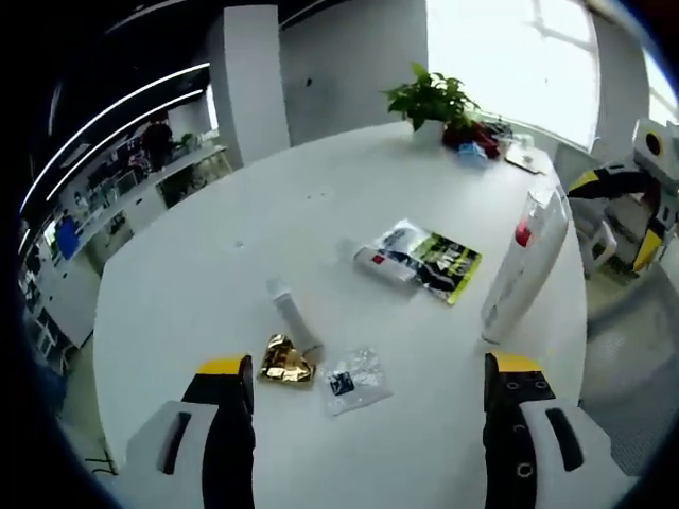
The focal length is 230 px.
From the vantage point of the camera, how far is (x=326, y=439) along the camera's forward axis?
16.1 cm

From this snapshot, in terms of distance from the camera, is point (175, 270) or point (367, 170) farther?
point (367, 170)

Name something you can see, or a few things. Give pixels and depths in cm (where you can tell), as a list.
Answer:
- glossy green-and-black packet [449, 264]: 31.6 cm
- table [212, 285]: 31.4 cm
- small white tube [292, 318]: 23.5 cm
- clear plastic sachet [357, 378]
- crinkled gold foil sachet [285, 361]: 22.1 cm
- tall white bottle [522, 266]

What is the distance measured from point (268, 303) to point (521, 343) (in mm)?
334

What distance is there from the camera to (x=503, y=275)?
19.9 centimetres

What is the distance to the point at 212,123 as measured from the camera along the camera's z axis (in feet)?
11.76

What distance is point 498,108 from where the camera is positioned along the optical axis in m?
1.43

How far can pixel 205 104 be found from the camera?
10.724 feet

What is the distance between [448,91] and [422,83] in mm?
111

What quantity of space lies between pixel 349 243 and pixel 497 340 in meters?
0.24

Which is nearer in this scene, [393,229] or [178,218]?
[393,229]

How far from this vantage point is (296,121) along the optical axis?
2752 mm

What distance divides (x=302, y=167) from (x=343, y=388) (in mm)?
693

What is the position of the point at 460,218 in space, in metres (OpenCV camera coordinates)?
(0.195, -0.085, 0.411)

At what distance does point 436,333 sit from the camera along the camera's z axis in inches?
9.47

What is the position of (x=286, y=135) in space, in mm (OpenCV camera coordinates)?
(-953, -1601, 2406)

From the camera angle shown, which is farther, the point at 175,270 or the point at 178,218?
the point at 178,218

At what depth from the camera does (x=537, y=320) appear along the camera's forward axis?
231mm
